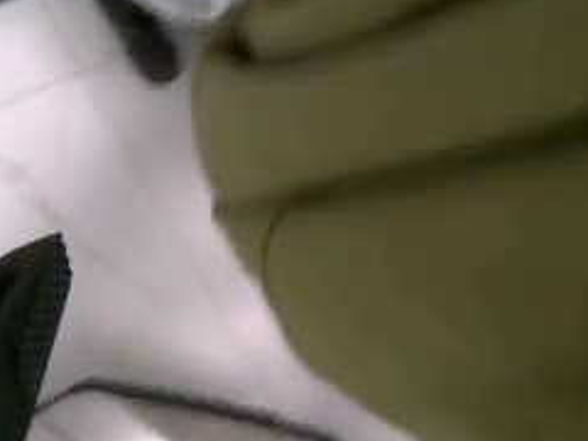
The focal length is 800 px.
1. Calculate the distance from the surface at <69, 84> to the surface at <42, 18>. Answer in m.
0.067 m
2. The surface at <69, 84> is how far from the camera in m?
0.732 m
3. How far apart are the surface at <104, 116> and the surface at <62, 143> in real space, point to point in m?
0.045 m
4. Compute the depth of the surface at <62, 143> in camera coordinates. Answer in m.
0.717 m
